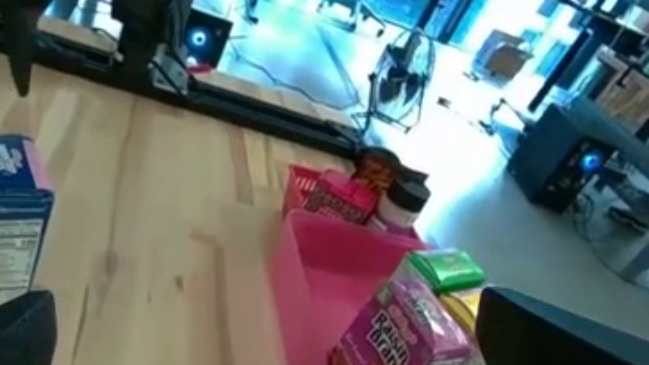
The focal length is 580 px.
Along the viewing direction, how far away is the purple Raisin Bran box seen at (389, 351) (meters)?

Looks like 0.452 meters.

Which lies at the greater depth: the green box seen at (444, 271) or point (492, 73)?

Point (492, 73) is the more distant one.

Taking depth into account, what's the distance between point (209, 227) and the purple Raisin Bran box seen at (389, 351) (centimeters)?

About 26.0 centimeters.

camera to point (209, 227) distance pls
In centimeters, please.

About 62.6 centimeters from the camera.

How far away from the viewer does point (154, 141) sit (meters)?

0.724 meters from the camera.

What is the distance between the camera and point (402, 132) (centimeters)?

About 366.7 centimeters.

